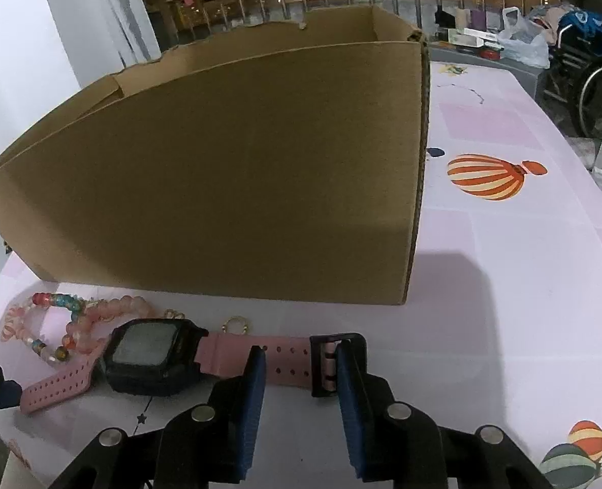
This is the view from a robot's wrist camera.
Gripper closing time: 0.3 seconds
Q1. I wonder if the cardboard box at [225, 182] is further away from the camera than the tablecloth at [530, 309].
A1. no

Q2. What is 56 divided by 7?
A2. 56 divided by 7 is 8.

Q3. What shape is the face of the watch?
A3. The watch face is roughly rectangular with rounded corners.

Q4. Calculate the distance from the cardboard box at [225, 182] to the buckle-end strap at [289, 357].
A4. 7.1 centimetres

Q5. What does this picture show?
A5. A black robot gripper reaches towards a pink-strapped watch lying beside beaded bracelets and an open cardboard box on a patterned table.

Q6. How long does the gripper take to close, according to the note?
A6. The gripper takes 0.3 seconds to close.

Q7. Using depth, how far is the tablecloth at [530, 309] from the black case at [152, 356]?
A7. 17.8 centimetres

